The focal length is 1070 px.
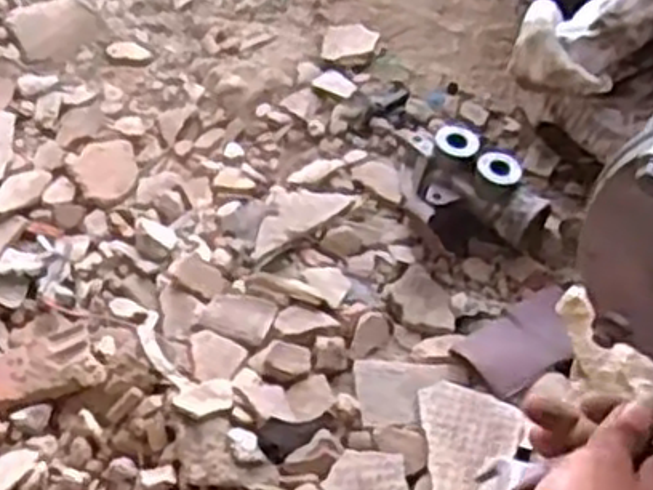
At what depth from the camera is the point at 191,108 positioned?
0.886 metres

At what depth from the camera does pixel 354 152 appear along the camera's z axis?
85.1cm

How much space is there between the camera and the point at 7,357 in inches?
28.81

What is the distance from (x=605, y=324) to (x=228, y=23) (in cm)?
57.5

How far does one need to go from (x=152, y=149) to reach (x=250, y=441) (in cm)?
28.3

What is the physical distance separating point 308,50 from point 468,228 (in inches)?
9.17

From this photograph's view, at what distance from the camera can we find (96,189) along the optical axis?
2.704 feet

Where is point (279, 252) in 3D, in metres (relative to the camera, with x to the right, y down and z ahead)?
(-0.035, 0.005, 0.784)

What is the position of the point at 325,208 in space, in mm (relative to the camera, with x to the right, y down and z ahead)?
(-1, -27, 808)

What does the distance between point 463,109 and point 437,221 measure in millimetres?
136

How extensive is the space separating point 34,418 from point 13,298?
0.335 feet

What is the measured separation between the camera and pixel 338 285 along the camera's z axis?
76.5 cm

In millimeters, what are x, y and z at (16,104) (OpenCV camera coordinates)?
(-258, -117, 889)

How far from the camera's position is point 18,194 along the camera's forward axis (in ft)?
2.695

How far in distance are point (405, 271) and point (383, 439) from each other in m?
0.136

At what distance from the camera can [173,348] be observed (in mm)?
725

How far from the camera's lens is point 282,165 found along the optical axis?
0.854m

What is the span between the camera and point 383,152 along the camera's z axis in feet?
2.786
